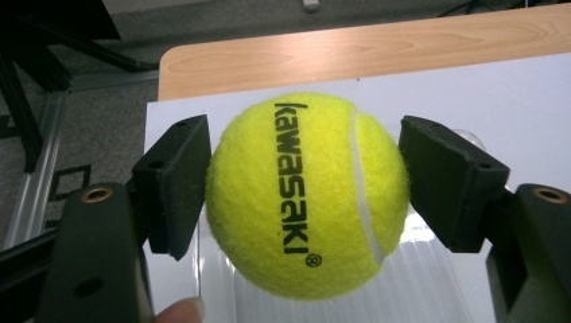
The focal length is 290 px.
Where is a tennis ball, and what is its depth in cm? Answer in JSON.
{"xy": [307, 178], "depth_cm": 6.4}
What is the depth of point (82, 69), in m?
1.19
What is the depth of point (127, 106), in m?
1.11
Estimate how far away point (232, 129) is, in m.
0.08
